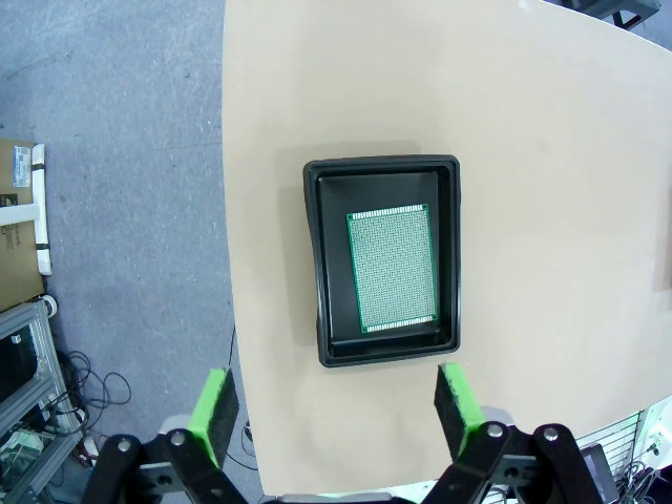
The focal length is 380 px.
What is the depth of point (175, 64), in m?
1.072
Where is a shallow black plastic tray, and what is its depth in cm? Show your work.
Pixel: (341, 188)
Edges: (379, 157), (395, 360)
Span in the image = √((395 − 379)² + (360 − 157)²) = 204 px
Physical span ≈ 18.9 cm
Depth = focal length × physical span / span in the image = 380 × 18.9 / 204 = 35.2 cm
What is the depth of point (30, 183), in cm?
103.4
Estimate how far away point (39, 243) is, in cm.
108.9
